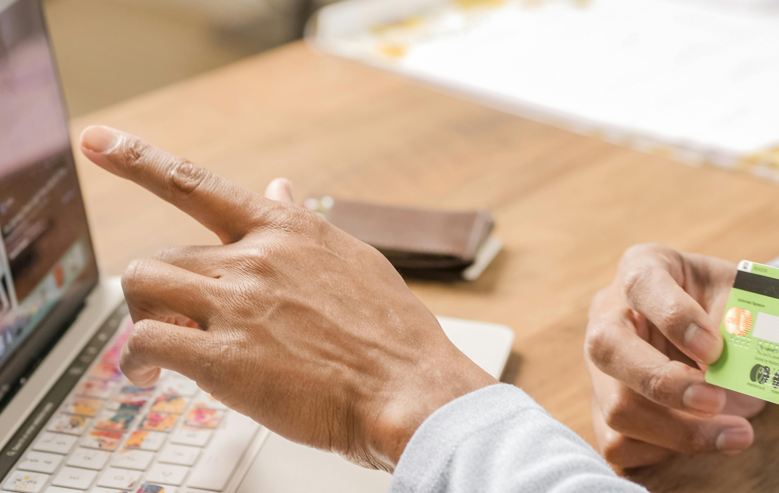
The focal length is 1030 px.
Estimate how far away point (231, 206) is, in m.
0.380
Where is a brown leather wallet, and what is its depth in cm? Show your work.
Position in the image: (412, 233)
Edges: (306, 205), (480, 245)
Size in pixels = sqrt((480 - 306)^2 + (245 - 205)^2) = 179 px
Physical size: about 8.8 cm
Depth = focal length * physical size / size in pixels = 1030 * 8.8 / 179 = 50.6 cm
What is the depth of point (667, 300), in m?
0.376
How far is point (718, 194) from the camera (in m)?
0.564
